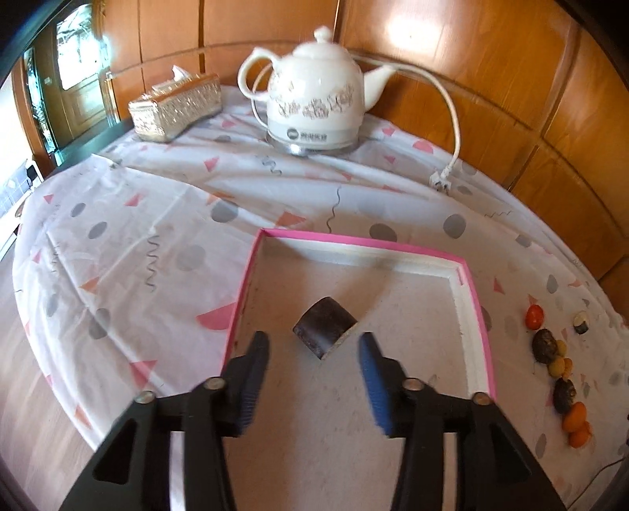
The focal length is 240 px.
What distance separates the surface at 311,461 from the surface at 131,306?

around 19.0 centimeters

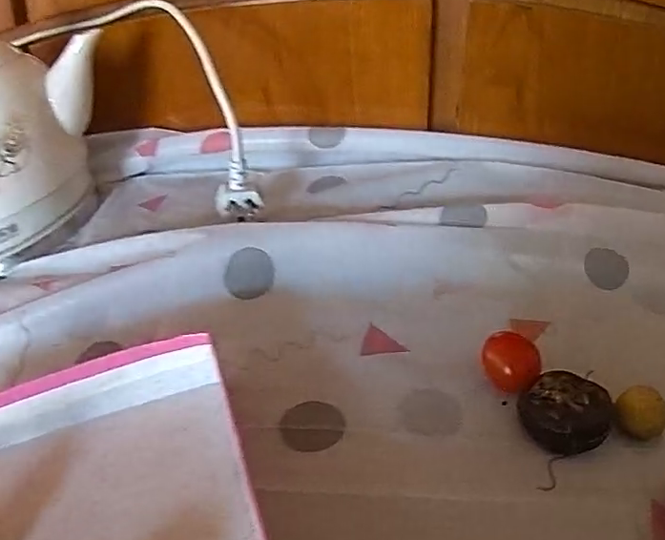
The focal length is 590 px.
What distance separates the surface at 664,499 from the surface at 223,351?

around 23.2 centimeters

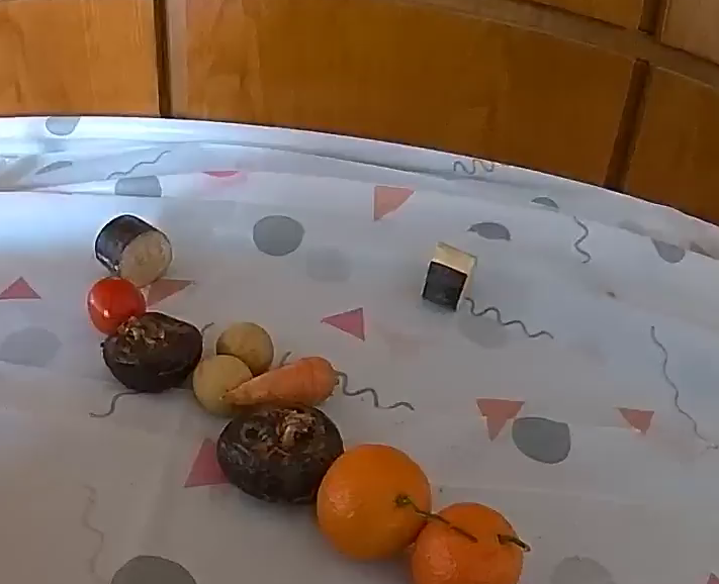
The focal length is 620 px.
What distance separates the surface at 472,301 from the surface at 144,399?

around 20.5 centimeters

